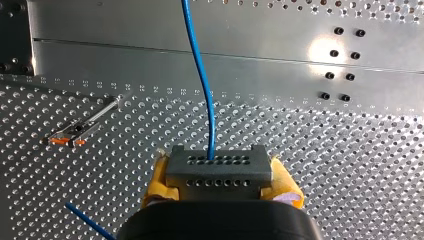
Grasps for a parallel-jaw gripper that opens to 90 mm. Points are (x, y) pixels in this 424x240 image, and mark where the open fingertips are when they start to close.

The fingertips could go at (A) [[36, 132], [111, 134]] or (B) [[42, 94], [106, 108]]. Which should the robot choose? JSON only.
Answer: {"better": "A", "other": "misses"}

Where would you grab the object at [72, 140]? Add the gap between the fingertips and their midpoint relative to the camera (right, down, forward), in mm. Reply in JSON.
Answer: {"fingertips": [[39, 122], [107, 140]], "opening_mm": 71, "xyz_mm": [-146, 3, 316]}

